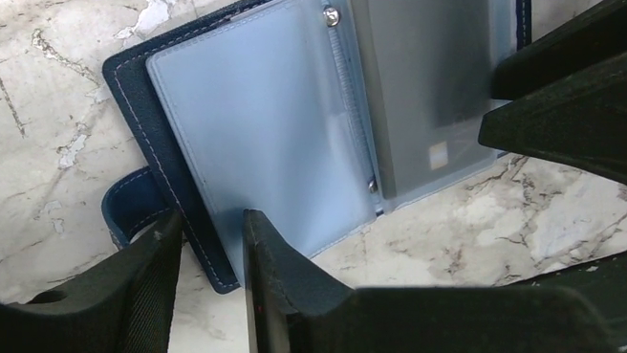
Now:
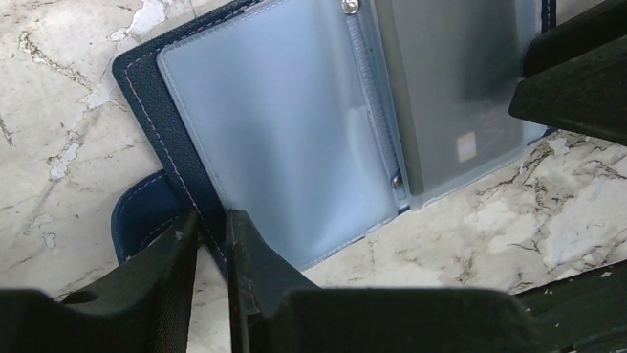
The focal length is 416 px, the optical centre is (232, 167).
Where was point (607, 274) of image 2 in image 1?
[593, 268]
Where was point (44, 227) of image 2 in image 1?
[53, 212]
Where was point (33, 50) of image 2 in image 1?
[45, 46]
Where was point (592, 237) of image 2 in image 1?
[578, 232]
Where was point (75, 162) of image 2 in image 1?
[83, 152]
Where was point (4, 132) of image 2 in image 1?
[17, 123]
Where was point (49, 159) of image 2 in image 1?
[58, 149]
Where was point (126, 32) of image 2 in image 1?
[132, 30]
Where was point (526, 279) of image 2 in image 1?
[513, 272]
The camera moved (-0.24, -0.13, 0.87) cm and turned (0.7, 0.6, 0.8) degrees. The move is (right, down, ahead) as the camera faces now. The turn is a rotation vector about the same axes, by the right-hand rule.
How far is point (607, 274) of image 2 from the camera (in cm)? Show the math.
Match in image 1: (593, 268)
Lens distortion: small
Corrected for the turn = (593, 268) rotated by (-0.7, -0.6, -0.8) degrees = (588, 267)
Shift in x = 588 - 607 = -19 px
Pixels from centre = 588 - 232 = 356 px
Depth = (focal length · move right - pixels from centre · move ahead) / shift = (416 · (-0.24) - 356 · 0.87) / (-19) = (-99.84 - 309.72) / (-19) = -409.56 / (-19) = 21.6 cm
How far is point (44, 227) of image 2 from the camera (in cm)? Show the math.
Match in image 1: (53, 212)
Lens distortion: small
Corrected for the turn = (53, 212) rotated by (-0.7, -0.6, -0.8) degrees = (48, 220)
Shift in y = 220 - 227 = -7 px, too small to triangulate
Estimated depth ≈ 14.4 cm
